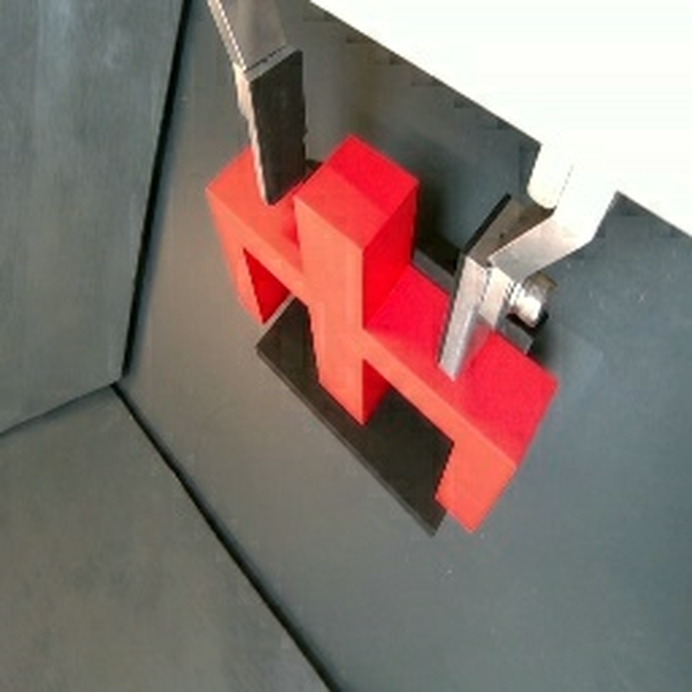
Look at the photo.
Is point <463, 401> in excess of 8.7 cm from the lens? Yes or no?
yes

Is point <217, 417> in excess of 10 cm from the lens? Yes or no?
yes

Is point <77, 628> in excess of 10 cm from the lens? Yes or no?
yes

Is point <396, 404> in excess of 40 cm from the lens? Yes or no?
no

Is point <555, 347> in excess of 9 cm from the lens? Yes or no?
yes

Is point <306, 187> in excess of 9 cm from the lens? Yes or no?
yes

